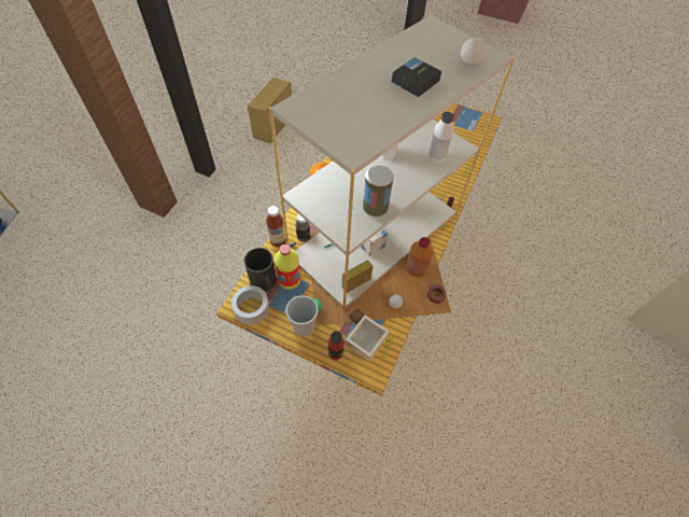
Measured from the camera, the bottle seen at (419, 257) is 4 ft away.
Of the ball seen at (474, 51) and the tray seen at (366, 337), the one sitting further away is the tray.
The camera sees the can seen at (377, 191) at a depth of 4 ft.
